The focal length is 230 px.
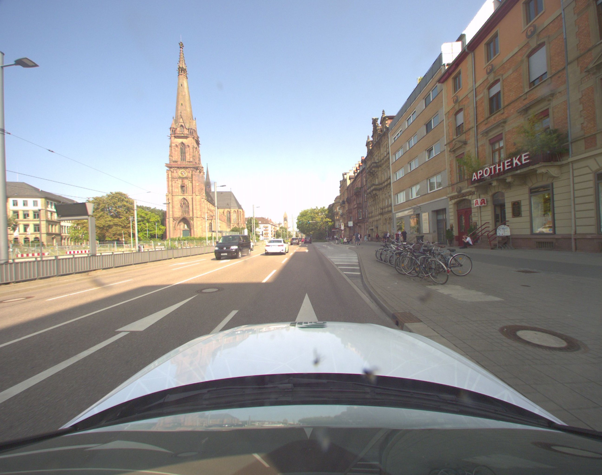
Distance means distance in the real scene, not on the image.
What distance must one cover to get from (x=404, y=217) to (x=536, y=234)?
17463 millimetres

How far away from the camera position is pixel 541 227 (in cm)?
1305

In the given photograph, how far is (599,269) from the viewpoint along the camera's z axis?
7135 millimetres

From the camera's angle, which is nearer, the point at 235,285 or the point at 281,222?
the point at 235,285

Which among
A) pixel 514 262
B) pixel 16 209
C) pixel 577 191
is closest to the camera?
pixel 514 262

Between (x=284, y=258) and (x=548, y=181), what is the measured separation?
52.0ft

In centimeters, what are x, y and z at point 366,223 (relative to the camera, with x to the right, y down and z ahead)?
(1337, -272, 4912)

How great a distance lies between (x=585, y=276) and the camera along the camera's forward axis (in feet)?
21.1

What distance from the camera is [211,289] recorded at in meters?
6.69

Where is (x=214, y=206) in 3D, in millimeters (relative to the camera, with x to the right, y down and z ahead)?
(-11388, -3746, 28301)

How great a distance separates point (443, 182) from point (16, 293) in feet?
91.5

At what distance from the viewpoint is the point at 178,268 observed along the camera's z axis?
12771mm

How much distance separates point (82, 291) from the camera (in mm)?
7444

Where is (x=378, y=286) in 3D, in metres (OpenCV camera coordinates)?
(2.00, 1.35, 6.18)

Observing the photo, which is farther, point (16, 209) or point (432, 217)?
point (16, 209)

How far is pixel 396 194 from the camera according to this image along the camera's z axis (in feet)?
108

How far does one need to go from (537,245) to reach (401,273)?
11.4 metres

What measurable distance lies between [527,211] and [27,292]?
2407 centimetres

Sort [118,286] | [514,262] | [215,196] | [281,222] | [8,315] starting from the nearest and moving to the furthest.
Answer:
[8,315] → [118,286] → [514,262] → [215,196] → [281,222]

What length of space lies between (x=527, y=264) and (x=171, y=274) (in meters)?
15.2

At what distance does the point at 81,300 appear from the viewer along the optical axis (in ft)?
20.1

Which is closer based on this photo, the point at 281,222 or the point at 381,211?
the point at 381,211

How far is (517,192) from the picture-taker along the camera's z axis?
1395 centimetres
